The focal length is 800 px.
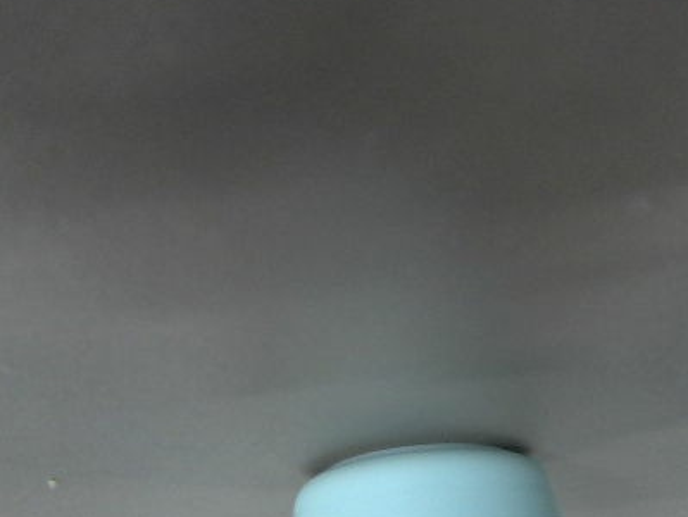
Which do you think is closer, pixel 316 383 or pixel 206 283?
pixel 206 283

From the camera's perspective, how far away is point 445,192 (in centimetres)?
7.5

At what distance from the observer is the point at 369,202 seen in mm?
76

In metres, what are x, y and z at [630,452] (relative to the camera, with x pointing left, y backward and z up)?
(-0.069, -0.188, -0.047)

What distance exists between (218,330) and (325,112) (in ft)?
0.149

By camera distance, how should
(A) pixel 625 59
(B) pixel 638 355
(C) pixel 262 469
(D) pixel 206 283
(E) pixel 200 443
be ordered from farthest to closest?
(C) pixel 262 469 → (E) pixel 200 443 → (B) pixel 638 355 → (D) pixel 206 283 → (A) pixel 625 59

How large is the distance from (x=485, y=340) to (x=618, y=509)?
0.642 ft

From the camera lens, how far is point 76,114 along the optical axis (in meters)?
0.062

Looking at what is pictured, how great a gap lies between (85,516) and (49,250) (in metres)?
0.149

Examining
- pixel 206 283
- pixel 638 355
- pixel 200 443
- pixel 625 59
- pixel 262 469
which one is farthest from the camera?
pixel 262 469

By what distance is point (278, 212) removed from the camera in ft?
0.251

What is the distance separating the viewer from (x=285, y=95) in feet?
0.201

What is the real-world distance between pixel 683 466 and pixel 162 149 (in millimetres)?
190

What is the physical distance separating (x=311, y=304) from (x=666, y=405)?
89 millimetres

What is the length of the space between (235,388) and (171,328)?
2.6 cm

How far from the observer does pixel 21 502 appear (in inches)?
7.36

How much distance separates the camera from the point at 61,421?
131mm

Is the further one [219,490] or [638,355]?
[219,490]

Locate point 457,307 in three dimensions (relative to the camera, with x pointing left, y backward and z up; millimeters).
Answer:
(-14, -99, -6)

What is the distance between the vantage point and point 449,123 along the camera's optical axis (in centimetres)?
6.5

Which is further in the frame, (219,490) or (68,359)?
(219,490)

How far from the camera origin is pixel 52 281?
87 mm

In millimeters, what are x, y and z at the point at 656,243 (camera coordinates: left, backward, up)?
(-35, -87, 2)
